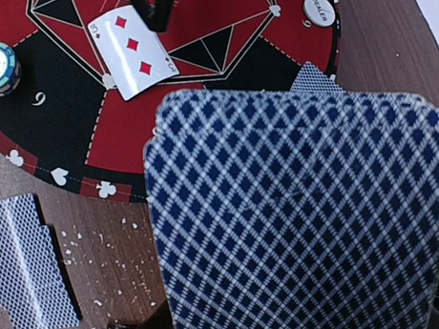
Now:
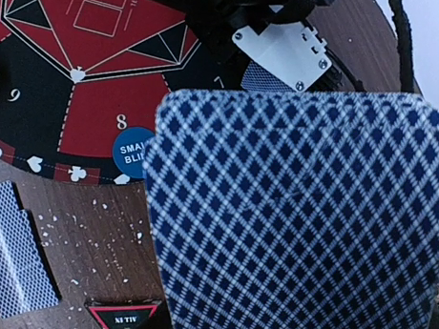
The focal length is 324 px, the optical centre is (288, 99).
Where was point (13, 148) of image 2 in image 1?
[36, 157]
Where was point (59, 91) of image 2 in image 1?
[89, 97]
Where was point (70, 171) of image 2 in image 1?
[98, 186]
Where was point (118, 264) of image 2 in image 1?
[146, 287]
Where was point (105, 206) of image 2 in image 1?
[135, 225]
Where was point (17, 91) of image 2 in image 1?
[42, 94]
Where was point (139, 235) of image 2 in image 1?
hidden
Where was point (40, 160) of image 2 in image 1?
[65, 173]
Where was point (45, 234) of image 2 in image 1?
[68, 251]
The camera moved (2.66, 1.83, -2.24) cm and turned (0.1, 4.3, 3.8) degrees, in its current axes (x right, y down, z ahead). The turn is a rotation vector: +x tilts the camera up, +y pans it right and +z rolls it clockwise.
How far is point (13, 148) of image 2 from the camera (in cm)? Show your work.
Match in image 1: (36, 157)
Lens distortion: too large to triangulate
Estimated depth ≈ 20.9 cm
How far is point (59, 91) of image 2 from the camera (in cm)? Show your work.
Match in image 1: (89, 97)
Lens distortion: too large to triangulate
Estimated depth ≈ 24.9 cm
